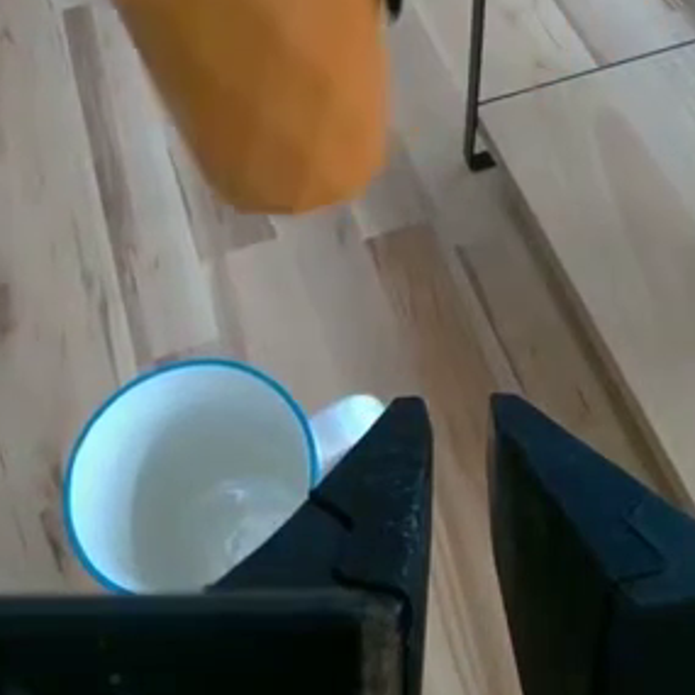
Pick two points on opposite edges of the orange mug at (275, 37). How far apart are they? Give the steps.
Physical size ≈ 7.7 cm
Edges: (139, 51), (381, 27)
Size in the image = sqrt((381 - 139)^2 + (51 - 27)^2) = 243 px
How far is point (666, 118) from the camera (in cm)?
41.0
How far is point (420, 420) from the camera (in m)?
0.094
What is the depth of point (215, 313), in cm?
41.4
